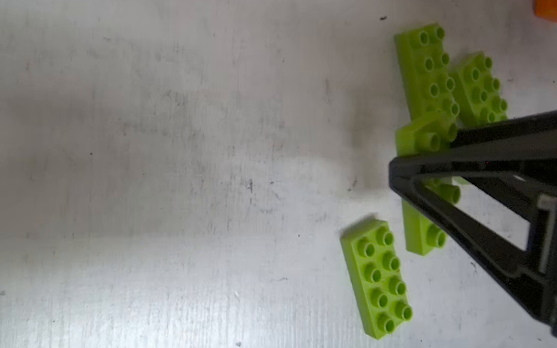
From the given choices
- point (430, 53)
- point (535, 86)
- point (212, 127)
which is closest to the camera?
point (212, 127)

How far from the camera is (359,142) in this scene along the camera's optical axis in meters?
0.256

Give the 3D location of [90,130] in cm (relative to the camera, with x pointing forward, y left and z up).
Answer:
(16.0, 8.9, 1.9)

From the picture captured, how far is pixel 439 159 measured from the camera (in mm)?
203

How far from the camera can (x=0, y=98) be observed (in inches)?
5.45

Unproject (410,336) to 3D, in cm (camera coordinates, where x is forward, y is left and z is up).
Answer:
(28.3, -8.5, -10.4)

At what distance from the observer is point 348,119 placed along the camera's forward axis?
0.250 metres

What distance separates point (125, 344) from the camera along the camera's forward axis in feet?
0.560

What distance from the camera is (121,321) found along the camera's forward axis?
16.9cm

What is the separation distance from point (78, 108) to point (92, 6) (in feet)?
0.152

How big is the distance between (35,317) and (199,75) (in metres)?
0.136

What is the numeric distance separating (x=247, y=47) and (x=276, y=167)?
6.6 cm

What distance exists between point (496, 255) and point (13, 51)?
22.6cm

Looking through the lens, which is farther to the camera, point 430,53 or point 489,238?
point 430,53

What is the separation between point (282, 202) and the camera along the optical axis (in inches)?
8.76

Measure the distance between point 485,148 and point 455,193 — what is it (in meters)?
0.045

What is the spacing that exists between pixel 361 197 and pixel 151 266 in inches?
5.56

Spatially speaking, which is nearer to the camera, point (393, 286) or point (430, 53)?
point (393, 286)

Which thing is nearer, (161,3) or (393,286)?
(161,3)

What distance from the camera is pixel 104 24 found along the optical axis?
0.164 meters

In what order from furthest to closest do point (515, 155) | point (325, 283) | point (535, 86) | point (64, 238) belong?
point (535, 86)
point (325, 283)
point (515, 155)
point (64, 238)

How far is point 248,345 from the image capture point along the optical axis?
0.211 metres

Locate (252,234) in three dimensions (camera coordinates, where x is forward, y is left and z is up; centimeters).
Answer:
(21.2, 1.6, -3.2)
